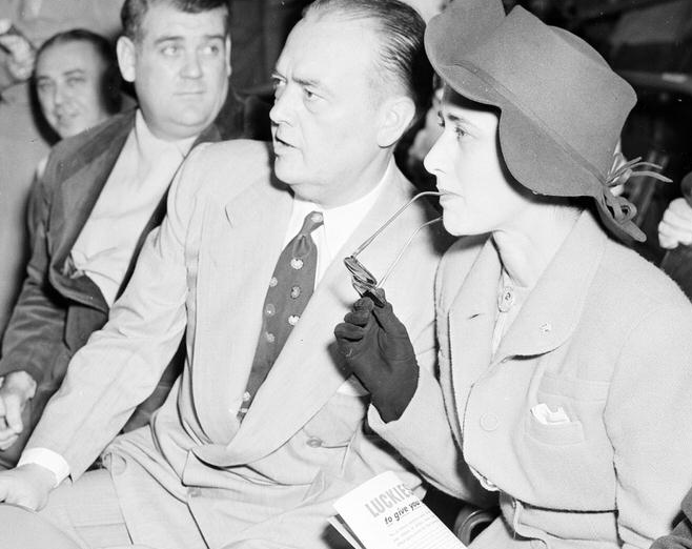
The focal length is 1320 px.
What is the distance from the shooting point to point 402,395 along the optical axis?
2.70 meters

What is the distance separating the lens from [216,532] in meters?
2.87

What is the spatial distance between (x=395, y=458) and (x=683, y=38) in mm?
3402

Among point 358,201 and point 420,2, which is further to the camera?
point 420,2

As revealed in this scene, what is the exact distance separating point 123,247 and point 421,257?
44.2 inches

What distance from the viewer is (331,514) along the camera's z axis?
2.72m

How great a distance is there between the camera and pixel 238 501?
2.90 meters

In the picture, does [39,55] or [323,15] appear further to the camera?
[39,55]

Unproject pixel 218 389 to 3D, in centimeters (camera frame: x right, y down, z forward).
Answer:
(-28, 25, 290)

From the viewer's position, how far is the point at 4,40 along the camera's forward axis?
17.0 feet

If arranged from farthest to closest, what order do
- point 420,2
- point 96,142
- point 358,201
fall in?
point 420,2
point 96,142
point 358,201

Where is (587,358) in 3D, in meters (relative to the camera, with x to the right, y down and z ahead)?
(0.43, 0.15, 2.45)

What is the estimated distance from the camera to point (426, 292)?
2930 millimetres

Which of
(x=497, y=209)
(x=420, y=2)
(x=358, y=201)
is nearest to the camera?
(x=497, y=209)

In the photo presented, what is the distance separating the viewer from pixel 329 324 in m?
2.86

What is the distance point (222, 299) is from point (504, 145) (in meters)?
0.81

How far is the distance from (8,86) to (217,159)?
94.3 inches

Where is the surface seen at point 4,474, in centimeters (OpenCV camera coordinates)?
(-72, 42, 274)

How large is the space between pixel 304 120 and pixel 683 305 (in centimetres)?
90

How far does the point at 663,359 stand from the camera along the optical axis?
2385 mm

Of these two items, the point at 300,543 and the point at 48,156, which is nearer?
the point at 300,543

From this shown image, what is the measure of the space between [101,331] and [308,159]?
651 millimetres

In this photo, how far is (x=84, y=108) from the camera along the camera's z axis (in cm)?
454
